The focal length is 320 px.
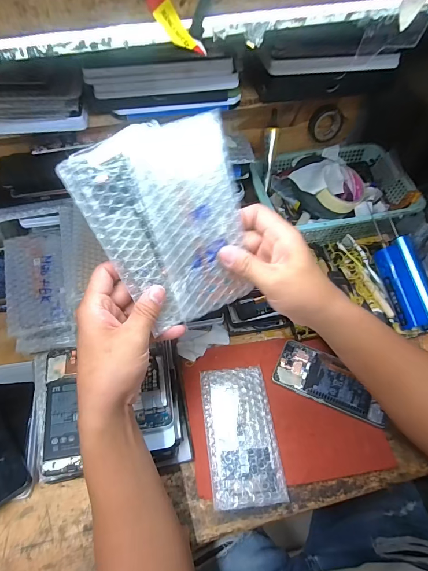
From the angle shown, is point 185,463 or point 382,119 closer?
point 185,463

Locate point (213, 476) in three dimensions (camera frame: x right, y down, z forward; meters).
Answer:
(-0.001, 0.231, 0.355)

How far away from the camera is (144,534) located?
10.12 inches

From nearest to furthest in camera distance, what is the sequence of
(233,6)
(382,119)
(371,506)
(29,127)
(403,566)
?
1. (233,6)
2. (403,566)
3. (29,127)
4. (371,506)
5. (382,119)

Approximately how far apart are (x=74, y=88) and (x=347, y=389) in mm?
504

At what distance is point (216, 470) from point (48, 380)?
0.247 metres

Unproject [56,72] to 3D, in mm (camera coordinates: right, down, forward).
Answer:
(-176, -230, 400)

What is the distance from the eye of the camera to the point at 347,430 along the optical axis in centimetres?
39.9

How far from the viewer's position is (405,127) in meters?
0.758

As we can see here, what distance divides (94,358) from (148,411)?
0.467 ft

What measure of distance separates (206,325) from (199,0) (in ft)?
1.245

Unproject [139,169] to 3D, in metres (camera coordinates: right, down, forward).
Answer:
(-0.061, -0.090, 0.279)

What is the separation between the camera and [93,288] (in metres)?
0.289

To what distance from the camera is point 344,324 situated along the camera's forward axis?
1.007ft

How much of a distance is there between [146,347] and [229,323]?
228 millimetres

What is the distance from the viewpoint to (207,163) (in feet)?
0.995

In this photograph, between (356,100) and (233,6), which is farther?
(356,100)

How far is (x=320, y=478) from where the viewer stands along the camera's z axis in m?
0.364

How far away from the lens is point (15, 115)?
417mm

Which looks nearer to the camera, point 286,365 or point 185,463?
point 185,463

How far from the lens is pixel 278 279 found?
0.302 metres

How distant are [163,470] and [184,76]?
47.7 centimetres

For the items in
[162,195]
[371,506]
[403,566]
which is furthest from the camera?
[371,506]
